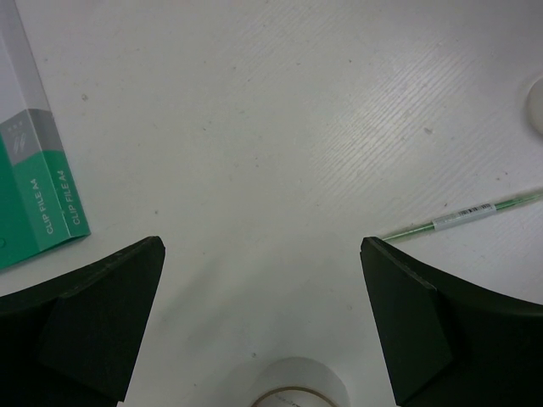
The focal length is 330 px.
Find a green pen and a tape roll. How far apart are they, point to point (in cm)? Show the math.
Green pen: pixel (473, 214), depth ≈ 25.8 cm
Tape roll: pixel (293, 381), depth ≈ 24.0 cm
Gap in the image plane ≈ 18.8 cm
Depth gap = 25.8 − 24.0 = 1.8 cm
Distance = √(gap in the image plane² + depth gap²) = √(18.8² + 1.8²) = 18.9 cm
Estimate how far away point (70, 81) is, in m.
0.31
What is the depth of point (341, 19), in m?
0.28
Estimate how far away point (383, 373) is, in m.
0.27
